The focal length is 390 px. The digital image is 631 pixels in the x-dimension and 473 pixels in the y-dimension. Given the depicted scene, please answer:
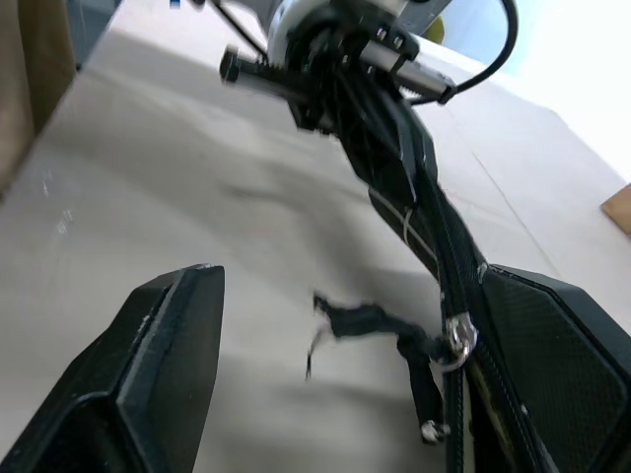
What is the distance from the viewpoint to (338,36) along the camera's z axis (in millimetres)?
163

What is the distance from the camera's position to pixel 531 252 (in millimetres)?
353

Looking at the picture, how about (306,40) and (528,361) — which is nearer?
(528,361)

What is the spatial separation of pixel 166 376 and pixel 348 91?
0.441 feet

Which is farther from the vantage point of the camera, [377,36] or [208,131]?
[208,131]

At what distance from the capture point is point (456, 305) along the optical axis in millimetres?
104

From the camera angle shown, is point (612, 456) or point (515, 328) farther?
point (515, 328)

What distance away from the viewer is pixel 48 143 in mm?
215

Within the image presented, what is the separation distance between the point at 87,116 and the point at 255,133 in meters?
0.114

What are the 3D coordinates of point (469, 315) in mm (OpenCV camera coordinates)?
(41, 20, 100)

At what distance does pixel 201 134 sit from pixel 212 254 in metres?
0.111

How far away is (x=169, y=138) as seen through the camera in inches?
10.19

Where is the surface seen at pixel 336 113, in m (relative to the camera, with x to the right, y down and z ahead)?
(0.012, -0.053, 0.169)

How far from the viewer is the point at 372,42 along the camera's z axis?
0.161 m

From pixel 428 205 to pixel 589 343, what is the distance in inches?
2.97

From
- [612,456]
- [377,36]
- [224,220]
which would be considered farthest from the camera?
[224,220]

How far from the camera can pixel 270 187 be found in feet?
0.860

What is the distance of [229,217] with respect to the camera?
0.228 m

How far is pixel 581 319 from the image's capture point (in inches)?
2.58

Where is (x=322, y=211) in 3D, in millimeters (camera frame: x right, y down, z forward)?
(9, -17, 265)

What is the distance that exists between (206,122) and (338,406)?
0.710ft

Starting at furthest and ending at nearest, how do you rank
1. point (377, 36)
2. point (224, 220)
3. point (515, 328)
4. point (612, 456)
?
point (224, 220) > point (377, 36) > point (515, 328) > point (612, 456)

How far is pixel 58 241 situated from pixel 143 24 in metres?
0.268
